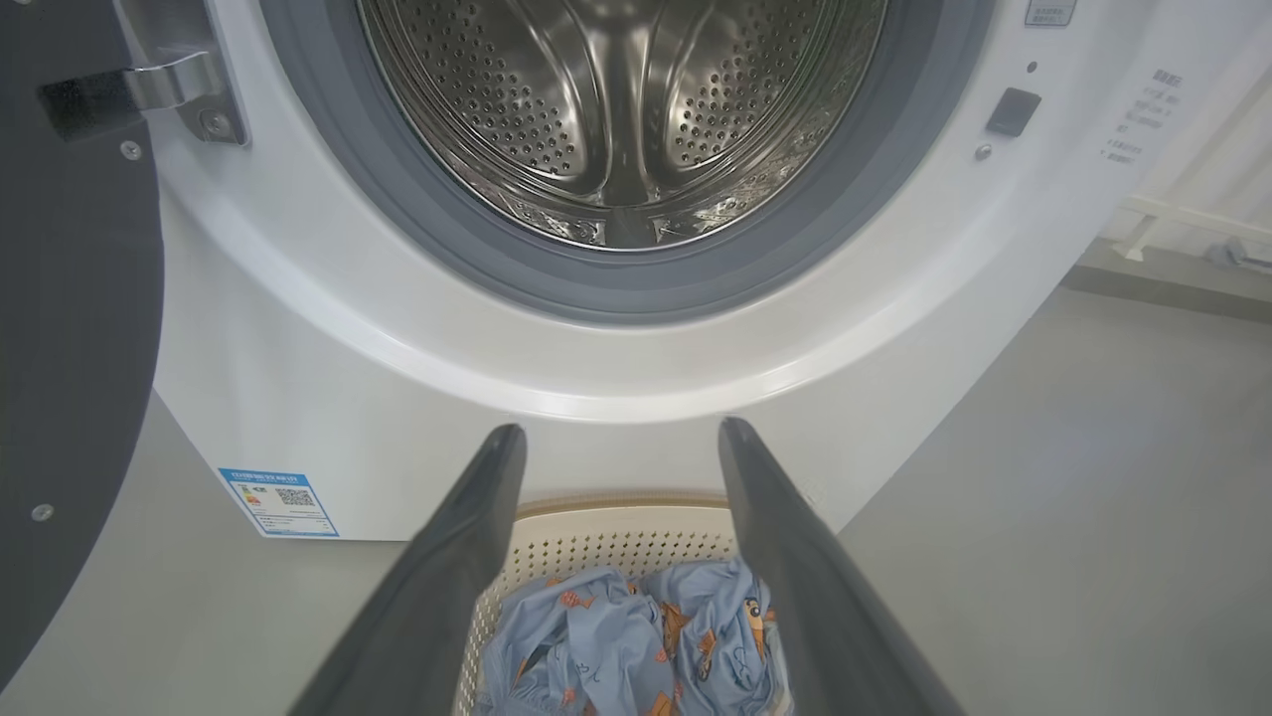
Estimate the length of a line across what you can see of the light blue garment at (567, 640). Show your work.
Actual size ≈ 12.5 cm
Edges: (491, 639), (662, 642)
Size in the image = sqrt((662 - 491)^2 + (642 - 639)^2) = 171 px
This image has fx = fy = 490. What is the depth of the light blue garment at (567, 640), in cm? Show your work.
Depth = focal length * actual size / size in the image = 490 * 12.5 / 171 = 35.8 cm
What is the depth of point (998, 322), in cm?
32.3
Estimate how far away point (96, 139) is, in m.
0.163
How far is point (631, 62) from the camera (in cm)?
47.7
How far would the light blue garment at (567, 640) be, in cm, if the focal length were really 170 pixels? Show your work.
Depth = focal length * actual size / size in the image = 170 * 12.5 / 171 = 12.4 cm
